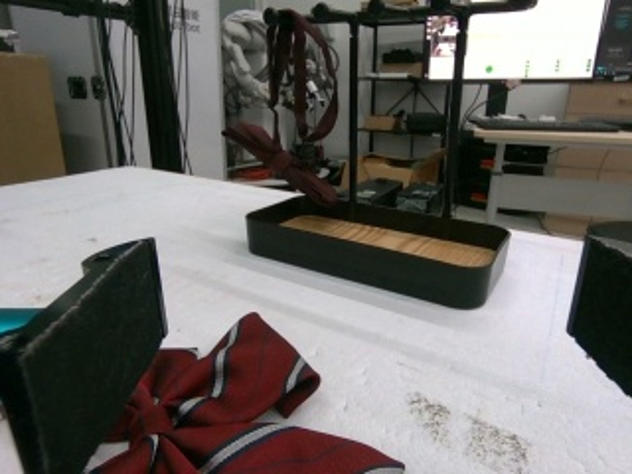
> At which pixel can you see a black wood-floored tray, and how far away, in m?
<376, 267>, 0.30 m
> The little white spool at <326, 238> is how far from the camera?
can't see any little white spool
